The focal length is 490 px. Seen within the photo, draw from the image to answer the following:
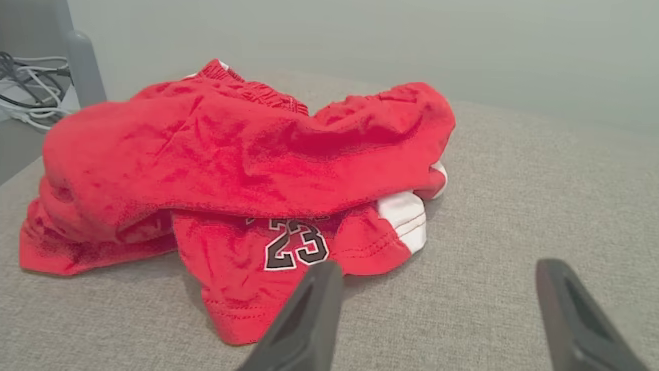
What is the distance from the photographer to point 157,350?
0.801ft

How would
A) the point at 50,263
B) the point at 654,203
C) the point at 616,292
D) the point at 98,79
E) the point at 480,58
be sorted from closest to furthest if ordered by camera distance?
1. the point at 616,292
2. the point at 50,263
3. the point at 654,203
4. the point at 480,58
5. the point at 98,79

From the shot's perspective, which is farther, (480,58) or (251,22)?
(251,22)

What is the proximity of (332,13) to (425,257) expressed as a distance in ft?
1.845

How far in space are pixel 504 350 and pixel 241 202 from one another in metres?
0.150

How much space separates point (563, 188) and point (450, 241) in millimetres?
113

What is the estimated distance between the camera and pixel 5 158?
51.98 inches

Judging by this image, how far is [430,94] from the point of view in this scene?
0.323m

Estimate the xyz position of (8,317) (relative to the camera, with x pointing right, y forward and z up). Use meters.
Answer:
(-0.148, 0.267, -0.063)

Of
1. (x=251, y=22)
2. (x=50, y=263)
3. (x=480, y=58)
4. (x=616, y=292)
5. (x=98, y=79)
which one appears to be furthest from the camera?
(x=98, y=79)

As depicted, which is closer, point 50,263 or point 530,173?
point 50,263

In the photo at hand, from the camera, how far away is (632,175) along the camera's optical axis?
36.0 cm

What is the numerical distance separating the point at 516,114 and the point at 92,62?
29.72 inches

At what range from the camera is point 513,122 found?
43.6 centimetres

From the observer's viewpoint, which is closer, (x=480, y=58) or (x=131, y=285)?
(x=131, y=285)

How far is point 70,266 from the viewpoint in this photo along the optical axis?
283 mm

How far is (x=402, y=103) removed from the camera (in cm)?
32.2

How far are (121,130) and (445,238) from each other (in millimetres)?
178

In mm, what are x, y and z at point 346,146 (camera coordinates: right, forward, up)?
(11, 297, 22)

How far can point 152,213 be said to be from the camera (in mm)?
259

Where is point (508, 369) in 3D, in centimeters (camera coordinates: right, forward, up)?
(8.3, 22.2, -8.8)

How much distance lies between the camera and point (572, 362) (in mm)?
73

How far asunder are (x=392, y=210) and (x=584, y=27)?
55.9 cm
